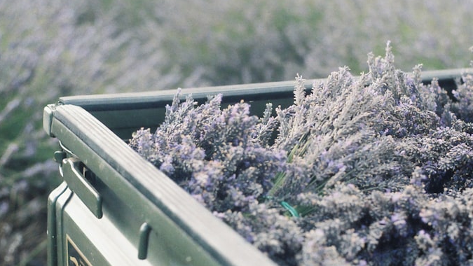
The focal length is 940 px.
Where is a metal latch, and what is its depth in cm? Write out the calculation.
Position in the image: (82, 185)
Opposite edges: (65, 159), (101, 217)
Apparent size = sqrt((101 - 65)**2 + (217 - 159)**2) = 68 px
Actual size ~ 7.6 cm
Depth = focal length * actual size / apparent size = 940 * 7.6 / 68 = 105.1 cm
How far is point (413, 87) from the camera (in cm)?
117.0
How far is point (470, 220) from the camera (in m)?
0.952
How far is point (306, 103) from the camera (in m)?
1.106
